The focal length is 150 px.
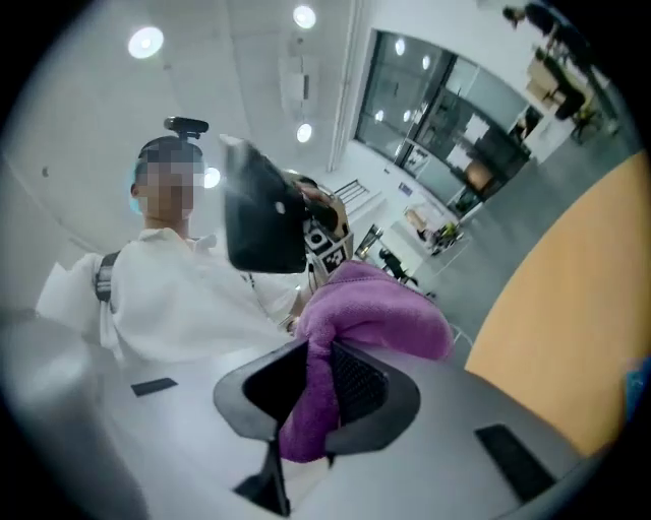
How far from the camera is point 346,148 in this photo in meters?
4.623

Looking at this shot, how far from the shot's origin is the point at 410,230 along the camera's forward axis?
189.12 inches

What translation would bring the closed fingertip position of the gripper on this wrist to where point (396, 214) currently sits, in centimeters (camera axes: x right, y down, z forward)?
(259.3, -172.0, 481.6)

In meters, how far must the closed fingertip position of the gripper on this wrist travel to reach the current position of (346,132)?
5.835

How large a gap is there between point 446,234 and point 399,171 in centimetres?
224.2

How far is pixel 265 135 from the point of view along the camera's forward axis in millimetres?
3304

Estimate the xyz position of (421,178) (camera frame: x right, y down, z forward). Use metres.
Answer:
(2.914, -2.472, 3.700)

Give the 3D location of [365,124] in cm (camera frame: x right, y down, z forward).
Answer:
(134.9, -428.0, 370.2)

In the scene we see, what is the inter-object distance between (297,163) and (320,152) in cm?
94.2

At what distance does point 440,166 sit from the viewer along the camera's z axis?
9.950ft

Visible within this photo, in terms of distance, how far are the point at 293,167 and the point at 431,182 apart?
4.315 meters

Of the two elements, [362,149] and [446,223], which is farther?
[362,149]

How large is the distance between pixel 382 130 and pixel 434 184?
2.172m

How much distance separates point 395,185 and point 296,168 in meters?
3.298

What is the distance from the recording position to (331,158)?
491.1cm

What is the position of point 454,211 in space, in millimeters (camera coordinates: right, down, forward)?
(3809, -1467, 3504)

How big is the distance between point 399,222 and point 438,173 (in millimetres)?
2119

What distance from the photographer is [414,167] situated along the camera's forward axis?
142.85 inches

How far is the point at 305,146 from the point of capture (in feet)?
13.766

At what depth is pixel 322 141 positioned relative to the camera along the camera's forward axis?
4.322 m

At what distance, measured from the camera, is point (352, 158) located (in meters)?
4.758

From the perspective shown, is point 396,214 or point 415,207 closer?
point 415,207
